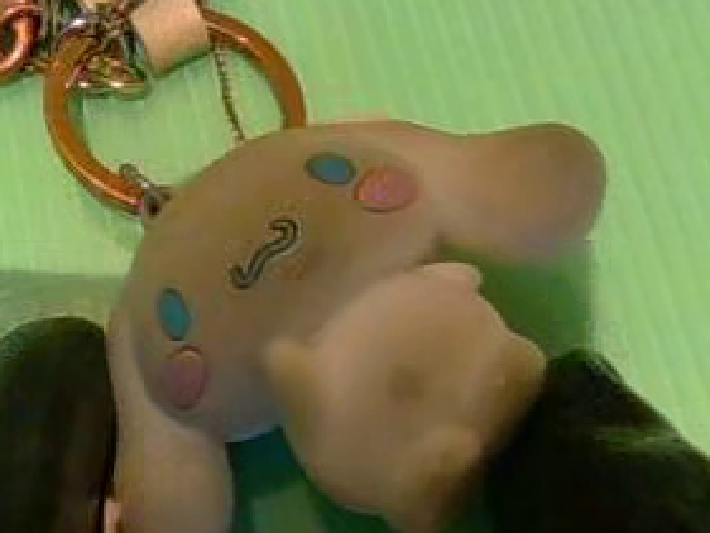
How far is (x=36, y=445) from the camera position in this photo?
0.076m

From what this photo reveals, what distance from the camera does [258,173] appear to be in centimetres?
9.0

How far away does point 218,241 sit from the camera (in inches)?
3.49

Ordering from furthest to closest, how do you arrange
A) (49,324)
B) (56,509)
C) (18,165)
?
(18,165)
(49,324)
(56,509)

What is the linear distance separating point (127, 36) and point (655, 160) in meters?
0.062

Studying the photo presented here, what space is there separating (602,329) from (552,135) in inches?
1.13

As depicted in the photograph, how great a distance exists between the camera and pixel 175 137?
11.7 cm

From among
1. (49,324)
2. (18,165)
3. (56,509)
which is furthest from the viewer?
(18,165)

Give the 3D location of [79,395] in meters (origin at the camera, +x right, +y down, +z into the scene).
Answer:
(-0.023, 0.011, 0.084)

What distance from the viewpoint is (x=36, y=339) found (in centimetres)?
8.9

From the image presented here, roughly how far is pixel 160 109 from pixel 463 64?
0.037 m

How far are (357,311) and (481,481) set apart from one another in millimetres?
18

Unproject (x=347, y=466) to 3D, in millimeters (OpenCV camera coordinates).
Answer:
(-1, 17, 85)

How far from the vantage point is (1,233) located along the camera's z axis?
0.111 m

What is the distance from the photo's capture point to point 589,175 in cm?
9.5

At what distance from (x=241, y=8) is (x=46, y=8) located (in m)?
0.025

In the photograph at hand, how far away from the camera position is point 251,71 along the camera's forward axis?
0.394 ft

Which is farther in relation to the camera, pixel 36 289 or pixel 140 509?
pixel 36 289

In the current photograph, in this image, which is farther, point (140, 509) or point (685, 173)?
point (685, 173)

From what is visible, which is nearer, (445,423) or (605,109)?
(445,423)

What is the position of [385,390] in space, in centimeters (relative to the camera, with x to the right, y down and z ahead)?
(0.2, 1.0, 8.5)

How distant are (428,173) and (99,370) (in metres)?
0.034

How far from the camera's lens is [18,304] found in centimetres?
10.8
